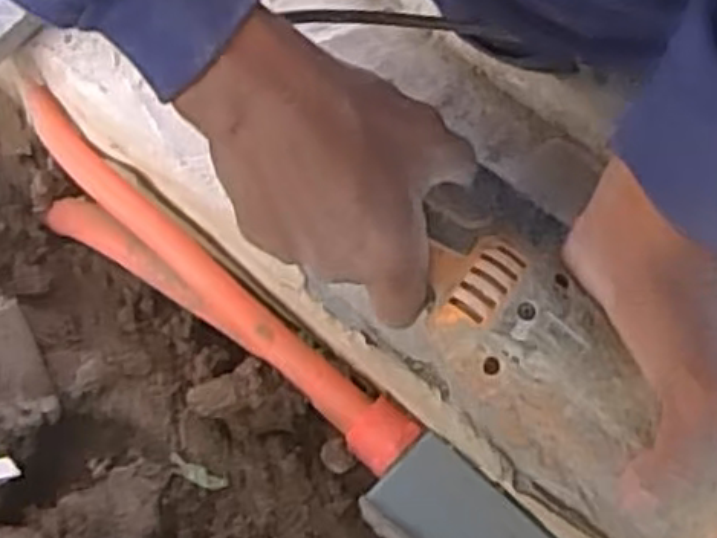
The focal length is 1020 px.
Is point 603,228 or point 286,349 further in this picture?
point 286,349

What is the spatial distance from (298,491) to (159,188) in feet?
0.644

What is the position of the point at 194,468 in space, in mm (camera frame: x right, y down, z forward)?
(-99, 120, 612)

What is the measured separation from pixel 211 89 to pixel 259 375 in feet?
0.793

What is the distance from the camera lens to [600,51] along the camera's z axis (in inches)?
18.20

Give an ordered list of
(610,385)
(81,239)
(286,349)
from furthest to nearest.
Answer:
(81,239), (286,349), (610,385)

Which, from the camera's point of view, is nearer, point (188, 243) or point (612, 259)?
point (612, 259)

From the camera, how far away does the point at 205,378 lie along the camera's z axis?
629mm

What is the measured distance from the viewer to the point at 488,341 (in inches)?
16.77

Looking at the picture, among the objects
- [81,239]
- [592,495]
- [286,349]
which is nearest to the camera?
[592,495]

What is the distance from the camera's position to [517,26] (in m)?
0.458

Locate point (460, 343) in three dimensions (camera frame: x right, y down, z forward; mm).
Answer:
(43, 31, 433)

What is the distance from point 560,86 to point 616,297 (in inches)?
6.67

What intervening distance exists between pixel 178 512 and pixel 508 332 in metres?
0.285

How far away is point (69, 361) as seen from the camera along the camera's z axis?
0.623 m

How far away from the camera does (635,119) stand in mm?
401

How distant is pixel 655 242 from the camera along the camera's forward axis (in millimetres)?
418

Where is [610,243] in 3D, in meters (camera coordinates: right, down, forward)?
(0.106, -0.011, 0.429)

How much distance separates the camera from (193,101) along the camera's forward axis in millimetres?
400

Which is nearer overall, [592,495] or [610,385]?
[610,385]

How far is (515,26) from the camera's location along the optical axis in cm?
46.0

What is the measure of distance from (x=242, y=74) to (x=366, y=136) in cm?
5.5

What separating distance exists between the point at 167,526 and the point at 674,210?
368mm
